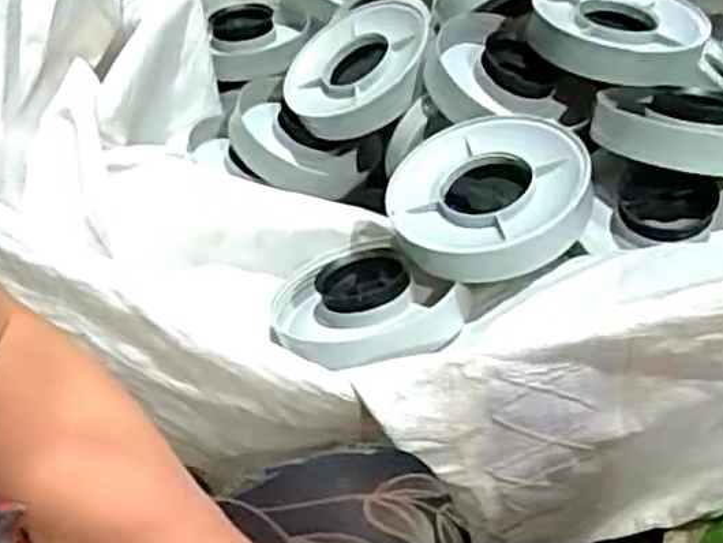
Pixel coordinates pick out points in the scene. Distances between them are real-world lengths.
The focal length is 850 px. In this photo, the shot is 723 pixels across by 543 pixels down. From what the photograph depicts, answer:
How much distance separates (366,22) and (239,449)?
1.660 ft

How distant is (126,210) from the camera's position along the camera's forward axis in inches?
27.65

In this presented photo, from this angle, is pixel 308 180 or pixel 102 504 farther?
pixel 308 180

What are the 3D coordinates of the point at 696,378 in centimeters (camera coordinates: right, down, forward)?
(18.2, 5.8, 46.1)

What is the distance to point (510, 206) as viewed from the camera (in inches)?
25.12

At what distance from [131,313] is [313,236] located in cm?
24.8

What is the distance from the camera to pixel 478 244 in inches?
24.34

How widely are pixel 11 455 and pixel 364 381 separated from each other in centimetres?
19.1

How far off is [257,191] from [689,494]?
0.431 meters

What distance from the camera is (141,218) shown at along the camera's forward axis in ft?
2.279

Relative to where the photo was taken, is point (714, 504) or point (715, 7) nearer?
point (714, 504)

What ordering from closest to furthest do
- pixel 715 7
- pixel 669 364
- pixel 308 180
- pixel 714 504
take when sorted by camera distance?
pixel 669 364, pixel 714 504, pixel 308 180, pixel 715 7

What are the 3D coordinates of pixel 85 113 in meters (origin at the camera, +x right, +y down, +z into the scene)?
(-0.236, -0.135, 0.734)

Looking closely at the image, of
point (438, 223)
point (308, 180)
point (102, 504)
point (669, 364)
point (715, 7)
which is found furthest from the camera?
point (715, 7)

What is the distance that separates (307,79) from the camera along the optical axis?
86.7cm

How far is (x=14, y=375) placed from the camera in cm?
34.3

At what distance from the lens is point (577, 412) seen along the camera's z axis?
46.6cm

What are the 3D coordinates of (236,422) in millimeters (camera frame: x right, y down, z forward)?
(-74, 89, 505)

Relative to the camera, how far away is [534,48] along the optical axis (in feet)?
2.503

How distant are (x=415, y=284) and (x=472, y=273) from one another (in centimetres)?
6.1

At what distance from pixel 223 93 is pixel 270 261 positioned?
0.349 m

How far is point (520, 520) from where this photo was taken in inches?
19.41
